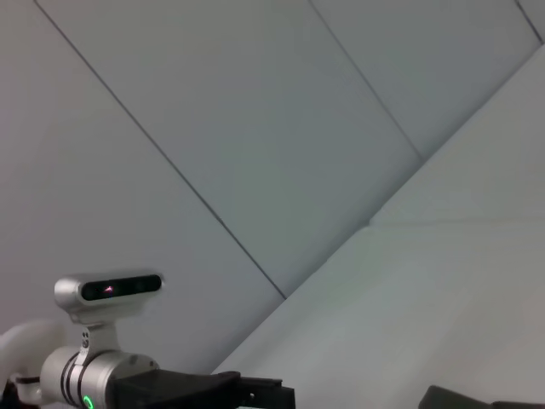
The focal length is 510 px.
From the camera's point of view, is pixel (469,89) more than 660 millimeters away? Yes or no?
yes
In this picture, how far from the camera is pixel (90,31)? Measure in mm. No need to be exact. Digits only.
855
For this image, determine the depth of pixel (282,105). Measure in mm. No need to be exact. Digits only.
944
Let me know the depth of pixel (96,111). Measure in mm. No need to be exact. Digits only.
850
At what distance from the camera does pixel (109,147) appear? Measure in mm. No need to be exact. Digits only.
855
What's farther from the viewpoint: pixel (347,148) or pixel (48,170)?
pixel (347,148)
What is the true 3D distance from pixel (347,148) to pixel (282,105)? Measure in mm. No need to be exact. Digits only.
149
